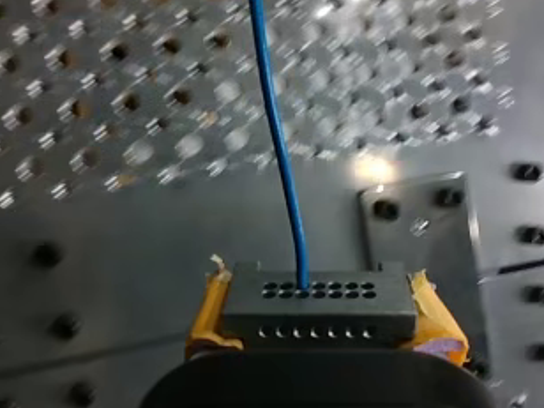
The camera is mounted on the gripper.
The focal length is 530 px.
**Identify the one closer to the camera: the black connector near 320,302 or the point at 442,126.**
the black connector near 320,302

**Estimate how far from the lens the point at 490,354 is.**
24.4 centimeters

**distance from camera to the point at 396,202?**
22.8 centimeters

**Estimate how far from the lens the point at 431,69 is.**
23.0 centimeters

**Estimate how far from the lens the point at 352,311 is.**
10.9 centimeters

